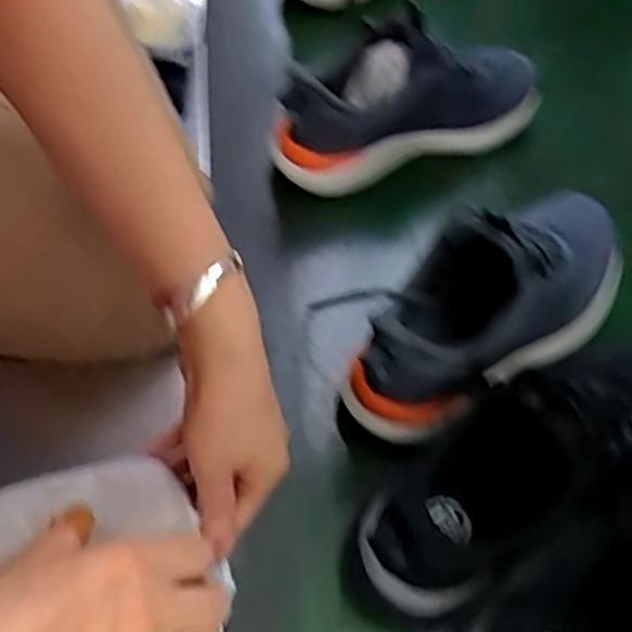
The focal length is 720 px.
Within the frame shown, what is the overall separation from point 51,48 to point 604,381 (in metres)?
0.437

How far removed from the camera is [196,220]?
352mm

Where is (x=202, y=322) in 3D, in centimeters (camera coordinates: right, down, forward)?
(-5.7, 0.3, 35.9)

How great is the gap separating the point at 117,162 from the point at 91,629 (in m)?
0.208

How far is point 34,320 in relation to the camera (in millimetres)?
528

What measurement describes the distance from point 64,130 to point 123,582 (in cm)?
21.0

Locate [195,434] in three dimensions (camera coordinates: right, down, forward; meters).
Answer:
(-0.063, 0.062, 0.375)

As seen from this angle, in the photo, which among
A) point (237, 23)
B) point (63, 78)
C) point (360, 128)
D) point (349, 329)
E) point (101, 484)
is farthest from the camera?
point (237, 23)

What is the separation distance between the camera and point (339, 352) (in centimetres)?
62.5

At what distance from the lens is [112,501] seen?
1.317 feet

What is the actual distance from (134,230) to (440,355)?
243mm

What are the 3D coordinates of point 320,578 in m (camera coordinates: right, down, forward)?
(0.003, 0.197, 0.538)

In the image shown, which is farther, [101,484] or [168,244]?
[101,484]

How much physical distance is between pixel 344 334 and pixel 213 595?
0.298m

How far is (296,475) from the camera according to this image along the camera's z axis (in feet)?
1.901

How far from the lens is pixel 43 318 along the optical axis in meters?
0.527

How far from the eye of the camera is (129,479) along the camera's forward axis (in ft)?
1.357

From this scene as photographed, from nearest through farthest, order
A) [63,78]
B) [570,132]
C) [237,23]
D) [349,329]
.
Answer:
1. [63,78]
2. [349,329]
3. [237,23]
4. [570,132]

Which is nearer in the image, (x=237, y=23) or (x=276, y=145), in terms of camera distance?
(x=276, y=145)

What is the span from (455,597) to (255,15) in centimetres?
86.5

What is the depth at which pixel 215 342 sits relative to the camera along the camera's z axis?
358 mm

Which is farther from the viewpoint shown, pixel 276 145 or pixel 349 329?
pixel 276 145

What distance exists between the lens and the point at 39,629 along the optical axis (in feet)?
0.937
